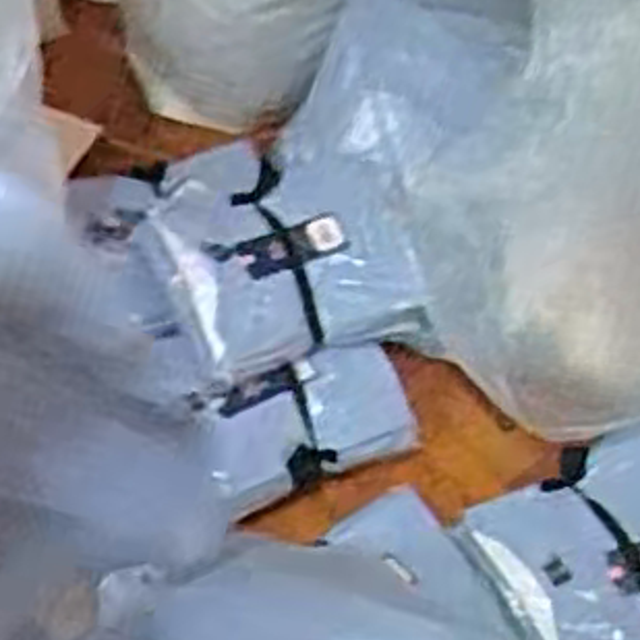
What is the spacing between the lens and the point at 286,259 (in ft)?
4.498

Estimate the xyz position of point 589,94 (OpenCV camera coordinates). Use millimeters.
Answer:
(265, -221, 1325)

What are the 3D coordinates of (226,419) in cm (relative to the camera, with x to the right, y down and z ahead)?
(-9.6, 10.2, 135.4)

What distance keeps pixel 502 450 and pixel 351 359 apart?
0.621 feet

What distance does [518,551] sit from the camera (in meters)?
1.312

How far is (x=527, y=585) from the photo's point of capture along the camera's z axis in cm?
128.5

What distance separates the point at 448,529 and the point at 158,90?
0.654 meters

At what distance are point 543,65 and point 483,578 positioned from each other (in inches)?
19.98

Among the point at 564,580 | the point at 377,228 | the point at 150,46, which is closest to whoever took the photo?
the point at 564,580

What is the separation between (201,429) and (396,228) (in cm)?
30.2

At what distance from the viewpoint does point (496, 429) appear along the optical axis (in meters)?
1.415

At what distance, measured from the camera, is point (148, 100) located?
163.3 cm

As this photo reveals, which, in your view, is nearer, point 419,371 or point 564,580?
point 564,580

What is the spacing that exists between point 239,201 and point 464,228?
0.797ft

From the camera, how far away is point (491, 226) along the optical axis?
1.407 meters

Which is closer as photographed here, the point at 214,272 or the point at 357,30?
the point at 214,272

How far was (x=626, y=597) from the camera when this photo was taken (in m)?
1.268

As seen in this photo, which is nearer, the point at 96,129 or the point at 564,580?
the point at 564,580

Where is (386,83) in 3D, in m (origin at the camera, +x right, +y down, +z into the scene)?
(0.076, -0.270, 1.539)

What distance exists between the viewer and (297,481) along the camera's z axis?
138.4 cm

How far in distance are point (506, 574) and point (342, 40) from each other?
0.638m

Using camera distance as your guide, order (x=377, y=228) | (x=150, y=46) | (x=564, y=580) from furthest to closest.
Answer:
(x=150, y=46), (x=377, y=228), (x=564, y=580)

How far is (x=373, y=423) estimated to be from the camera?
1411mm
